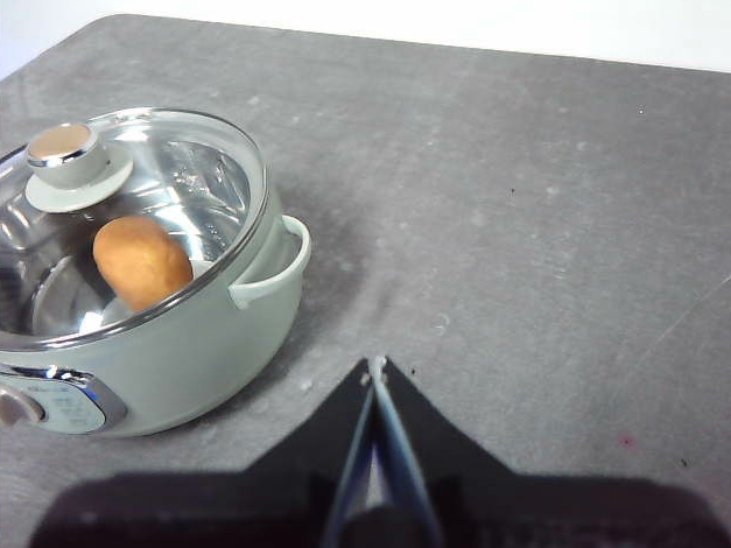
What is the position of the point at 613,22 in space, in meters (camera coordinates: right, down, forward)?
(0.316, -0.320, 0.663)

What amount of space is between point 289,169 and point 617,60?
46.0 centimetres

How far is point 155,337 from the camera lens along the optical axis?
31.9 cm

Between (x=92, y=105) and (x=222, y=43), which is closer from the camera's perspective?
(x=92, y=105)

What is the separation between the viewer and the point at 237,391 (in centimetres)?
40.0

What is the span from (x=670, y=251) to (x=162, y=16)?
2.908ft

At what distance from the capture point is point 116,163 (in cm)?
35.1

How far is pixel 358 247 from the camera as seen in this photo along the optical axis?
0.516 meters

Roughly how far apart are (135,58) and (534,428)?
2.598ft

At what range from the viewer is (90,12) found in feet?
3.189

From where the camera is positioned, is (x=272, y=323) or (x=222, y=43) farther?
(x=222, y=43)

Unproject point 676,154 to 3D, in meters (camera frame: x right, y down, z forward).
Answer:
(0.331, -0.127, 0.555)

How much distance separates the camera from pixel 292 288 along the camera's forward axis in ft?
1.342

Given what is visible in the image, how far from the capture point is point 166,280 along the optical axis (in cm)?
39.0

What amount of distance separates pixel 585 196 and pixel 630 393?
0.219 meters

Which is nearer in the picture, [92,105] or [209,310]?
[209,310]

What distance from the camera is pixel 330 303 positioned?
0.475 metres

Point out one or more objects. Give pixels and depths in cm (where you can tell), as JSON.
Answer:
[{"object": "potato", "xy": [140, 261], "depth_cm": 38.6}, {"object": "lid", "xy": [121, 212]}]
